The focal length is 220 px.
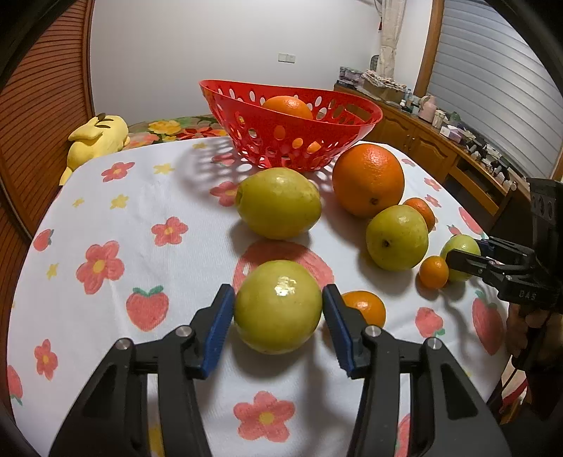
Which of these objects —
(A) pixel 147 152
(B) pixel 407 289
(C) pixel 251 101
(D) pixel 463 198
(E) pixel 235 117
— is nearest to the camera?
(B) pixel 407 289

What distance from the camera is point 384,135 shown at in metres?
1.51

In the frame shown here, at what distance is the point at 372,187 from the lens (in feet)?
0.57

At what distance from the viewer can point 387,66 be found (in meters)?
1.44

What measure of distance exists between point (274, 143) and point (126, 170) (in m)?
0.21

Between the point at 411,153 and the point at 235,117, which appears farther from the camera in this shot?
the point at 411,153

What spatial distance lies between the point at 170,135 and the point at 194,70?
105.9 centimetres

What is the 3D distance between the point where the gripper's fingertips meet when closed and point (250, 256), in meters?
0.05

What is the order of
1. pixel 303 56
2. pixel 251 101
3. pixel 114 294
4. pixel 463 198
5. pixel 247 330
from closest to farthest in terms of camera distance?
1. pixel 247 330
2. pixel 114 294
3. pixel 251 101
4. pixel 463 198
5. pixel 303 56

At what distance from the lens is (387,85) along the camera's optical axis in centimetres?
131.4

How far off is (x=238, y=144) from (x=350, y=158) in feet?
0.44

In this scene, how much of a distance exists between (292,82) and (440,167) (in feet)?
5.25

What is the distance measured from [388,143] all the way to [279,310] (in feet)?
5.96

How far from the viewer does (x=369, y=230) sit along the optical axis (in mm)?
170

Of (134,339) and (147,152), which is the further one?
(147,152)

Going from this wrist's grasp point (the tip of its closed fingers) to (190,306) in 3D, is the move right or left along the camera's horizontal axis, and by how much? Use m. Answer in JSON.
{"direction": "left", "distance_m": 0.061}

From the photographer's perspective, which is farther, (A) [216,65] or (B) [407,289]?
(A) [216,65]

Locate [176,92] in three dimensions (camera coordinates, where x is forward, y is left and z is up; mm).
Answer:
(1501, 944, 1290)

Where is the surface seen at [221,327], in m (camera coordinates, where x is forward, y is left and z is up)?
(0.088, 0.026, -0.042)

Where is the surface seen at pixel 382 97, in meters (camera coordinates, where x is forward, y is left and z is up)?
(1.402, -0.868, 1.145)

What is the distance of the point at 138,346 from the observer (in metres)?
0.06

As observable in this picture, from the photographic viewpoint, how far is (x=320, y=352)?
0.12 metres

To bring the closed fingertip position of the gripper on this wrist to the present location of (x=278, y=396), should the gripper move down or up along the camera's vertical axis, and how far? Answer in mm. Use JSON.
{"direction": "down", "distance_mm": 61}

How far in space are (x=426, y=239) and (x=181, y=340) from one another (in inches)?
7.15

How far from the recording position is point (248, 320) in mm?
98

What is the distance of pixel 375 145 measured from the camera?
0.19 metres

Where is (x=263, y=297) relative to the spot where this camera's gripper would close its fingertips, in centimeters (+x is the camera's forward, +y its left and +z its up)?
(-3.0, 0.7, 0.4)
